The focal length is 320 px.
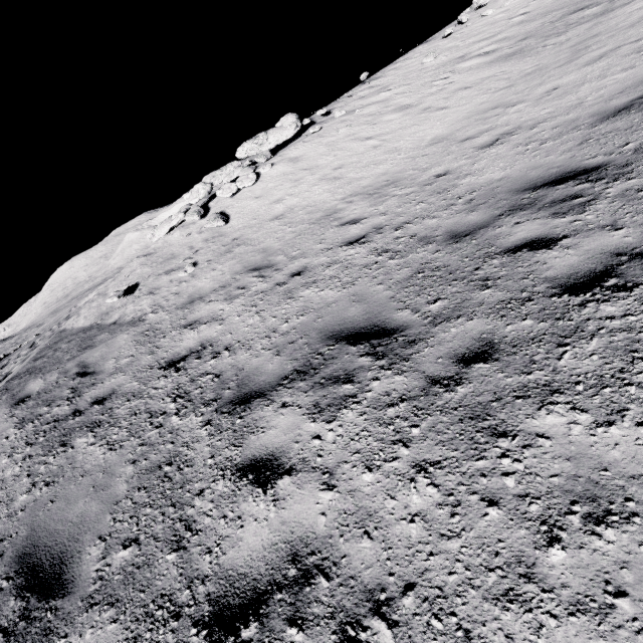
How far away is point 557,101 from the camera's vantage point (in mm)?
7578

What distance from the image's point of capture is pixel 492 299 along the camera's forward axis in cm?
355

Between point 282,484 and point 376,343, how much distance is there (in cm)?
184

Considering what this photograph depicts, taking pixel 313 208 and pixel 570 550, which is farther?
pixel 313 208

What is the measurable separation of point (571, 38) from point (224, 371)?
50.1 ft

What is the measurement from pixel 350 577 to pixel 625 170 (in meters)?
5.91

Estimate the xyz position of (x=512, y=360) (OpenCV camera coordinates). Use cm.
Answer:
(168, 34, 282)

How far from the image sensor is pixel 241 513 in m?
2.85

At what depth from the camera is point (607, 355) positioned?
2.48 meters

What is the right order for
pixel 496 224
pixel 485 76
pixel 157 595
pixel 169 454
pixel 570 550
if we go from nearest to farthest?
pixel 570 550 < pixel 157 595 < pixel 169 454 < pixel 496 224 < pixel 485 76

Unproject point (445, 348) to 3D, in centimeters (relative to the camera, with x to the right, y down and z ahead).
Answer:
(127, 27, 329)

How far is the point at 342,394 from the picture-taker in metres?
3.41

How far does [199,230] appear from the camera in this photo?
11664mm

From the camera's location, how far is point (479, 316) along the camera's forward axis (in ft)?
11.3

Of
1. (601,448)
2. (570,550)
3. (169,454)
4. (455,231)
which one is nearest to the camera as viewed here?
(570,550)

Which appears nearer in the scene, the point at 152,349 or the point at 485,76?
the point at 152,349

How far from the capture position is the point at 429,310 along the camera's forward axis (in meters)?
3.89

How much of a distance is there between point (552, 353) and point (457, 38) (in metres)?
20.1

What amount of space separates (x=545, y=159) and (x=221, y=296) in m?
6.77

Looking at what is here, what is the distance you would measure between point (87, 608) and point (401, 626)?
2660 mm

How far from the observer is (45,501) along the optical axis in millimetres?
4020

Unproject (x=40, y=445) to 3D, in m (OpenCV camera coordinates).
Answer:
(-4.37, 1.93, 5.00)

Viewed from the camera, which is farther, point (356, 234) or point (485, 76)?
point (485, 76)
